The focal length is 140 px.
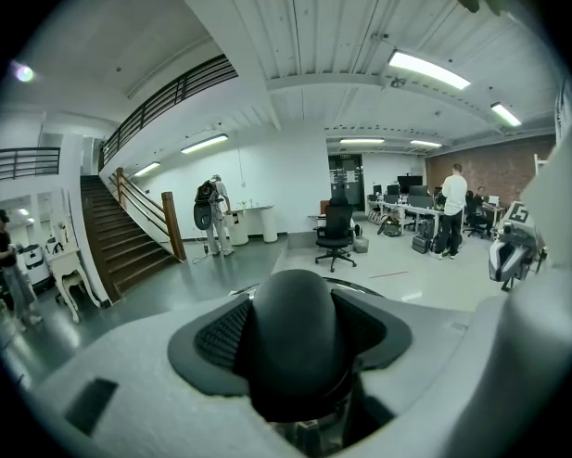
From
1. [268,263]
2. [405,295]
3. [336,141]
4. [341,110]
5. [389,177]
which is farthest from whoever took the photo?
[389,177]

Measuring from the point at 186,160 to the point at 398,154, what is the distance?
7.285m

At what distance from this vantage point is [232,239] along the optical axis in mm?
2859

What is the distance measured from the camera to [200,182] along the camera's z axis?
3.156 meters

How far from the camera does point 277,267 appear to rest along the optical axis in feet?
6.423

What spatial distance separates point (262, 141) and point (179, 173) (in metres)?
2.484

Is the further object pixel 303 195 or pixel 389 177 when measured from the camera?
pixel 389 177

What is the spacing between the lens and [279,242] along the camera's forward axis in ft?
9.335

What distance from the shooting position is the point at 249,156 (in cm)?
290.2

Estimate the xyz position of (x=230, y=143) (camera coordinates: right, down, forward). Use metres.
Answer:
(-1.320, -2.028, 2.872)

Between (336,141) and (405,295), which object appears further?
(336,141)

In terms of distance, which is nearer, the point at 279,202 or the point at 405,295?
the point at 405,295

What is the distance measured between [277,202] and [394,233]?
294.2 cm

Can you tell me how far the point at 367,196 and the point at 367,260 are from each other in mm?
3671

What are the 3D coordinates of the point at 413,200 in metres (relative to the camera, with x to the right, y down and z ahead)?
(2.895, -0.636, 2.501)

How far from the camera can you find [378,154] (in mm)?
4392

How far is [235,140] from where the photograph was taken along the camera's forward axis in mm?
2845

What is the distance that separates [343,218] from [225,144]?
122.44 inches

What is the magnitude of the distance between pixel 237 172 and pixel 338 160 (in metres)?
3.990

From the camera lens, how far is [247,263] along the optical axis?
1990 millimetres

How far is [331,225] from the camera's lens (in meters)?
2.420

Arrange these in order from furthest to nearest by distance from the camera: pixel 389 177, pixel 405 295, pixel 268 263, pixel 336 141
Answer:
1. pixel 389 177
2. pixel 336 141
3. pixel 268 263
4. pixel 405 295

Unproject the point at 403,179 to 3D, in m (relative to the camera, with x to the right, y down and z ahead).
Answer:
(4.416, -1.852, 4.152)
